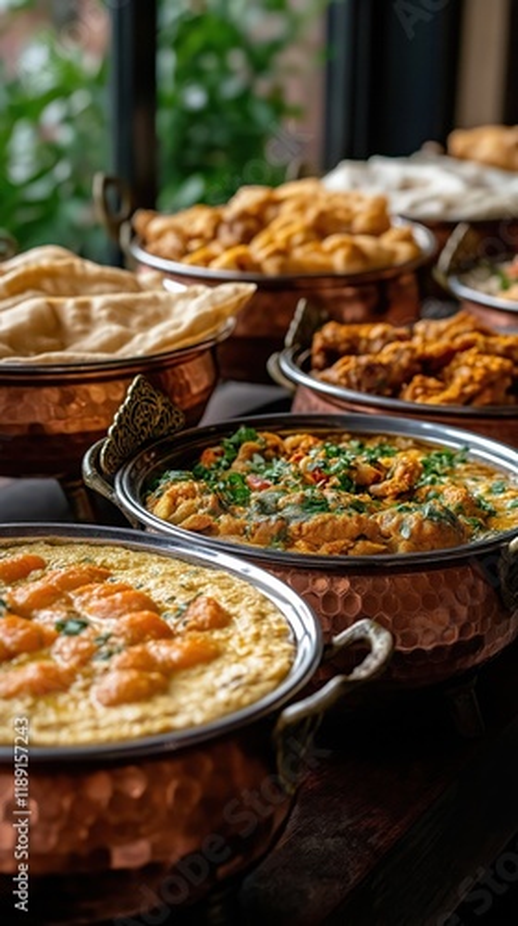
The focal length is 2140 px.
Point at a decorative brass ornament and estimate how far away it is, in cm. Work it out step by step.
Location: (139, 423)
Opposite edges: (102, 467), (163, 393)
Size in the image = √((163 − 102)² + (467 − 393)²) = 96 px
True size ≈ 6.6 cm
Distance = focal length × true size / size in the image = 2140 × 6.6 / 96 = 147.1 cm
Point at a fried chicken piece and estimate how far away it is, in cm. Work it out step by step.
Location: (352, 341)
Opposite edges: (311, 349), (407, 330)
Size in the image = √((407 − 311)² + (349 − 330)²) = 98 px
True size ≈ 7.8 cm
Distance = focal length × true size / size in the image = 2140 × 7.8 / 98 = 170.3 cm
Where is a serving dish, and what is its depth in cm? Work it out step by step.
Location: (276, 289)
Opposite edges: (110, 234), (417, 315)
Size in the image = √((417 − 110)² + (315 − 234)²) = 318 px
True size ≈ 27.1 cm
Distance = focal length × true size / size in the image = 2140 × 27.1 / 318 = 182.4 cm
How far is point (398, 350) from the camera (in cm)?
166.0
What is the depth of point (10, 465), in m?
1.52
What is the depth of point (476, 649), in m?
1.35
